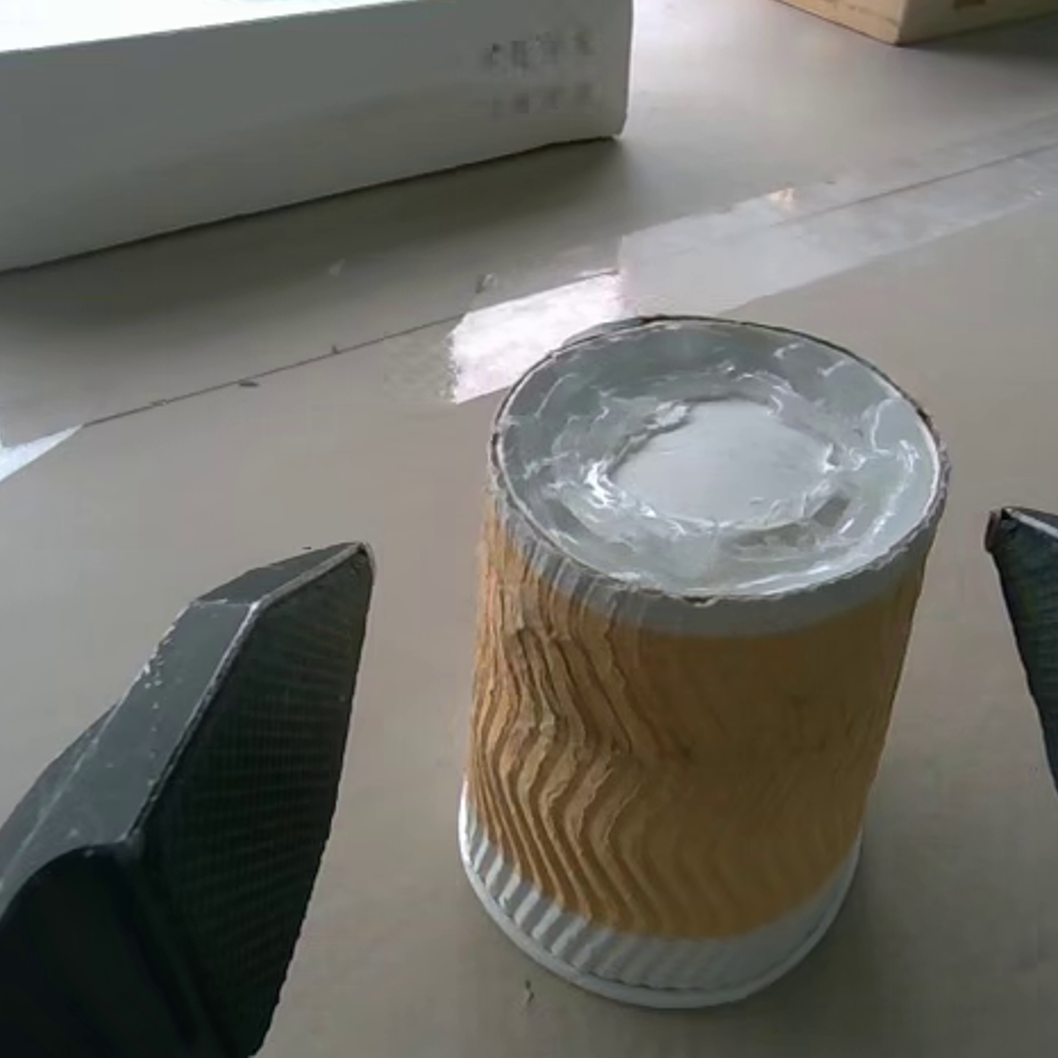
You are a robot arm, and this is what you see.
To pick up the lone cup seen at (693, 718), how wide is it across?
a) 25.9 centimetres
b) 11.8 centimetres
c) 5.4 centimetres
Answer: c)
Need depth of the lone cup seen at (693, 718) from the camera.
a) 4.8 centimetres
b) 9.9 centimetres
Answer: b)
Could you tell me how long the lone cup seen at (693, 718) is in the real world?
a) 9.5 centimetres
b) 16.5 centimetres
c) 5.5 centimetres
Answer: a)
